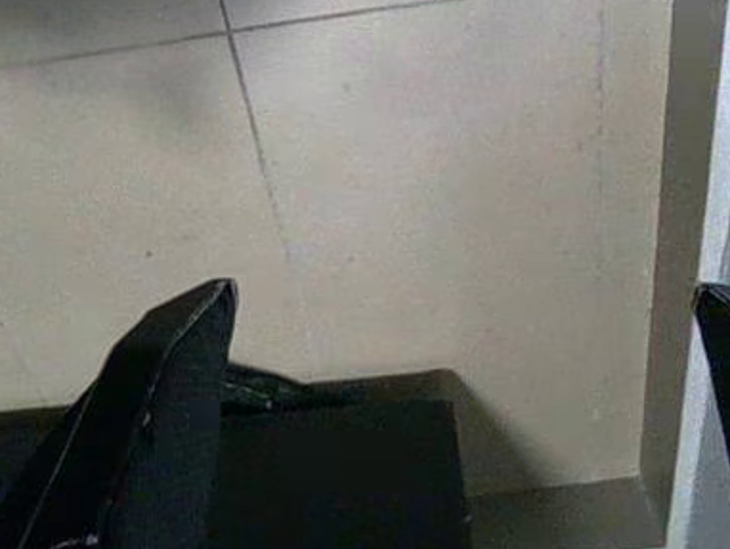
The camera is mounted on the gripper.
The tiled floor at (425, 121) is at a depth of 0.62 m.
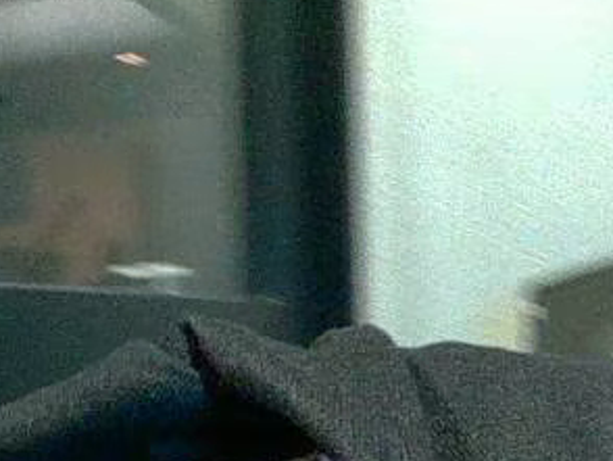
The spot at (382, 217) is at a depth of 0.78 m.
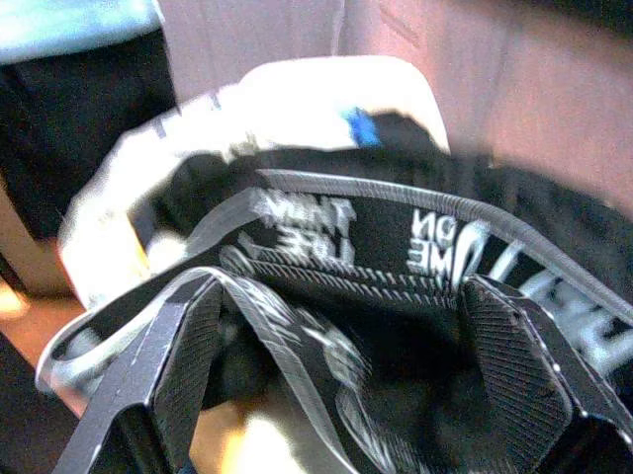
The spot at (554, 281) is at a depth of 0.11 m.
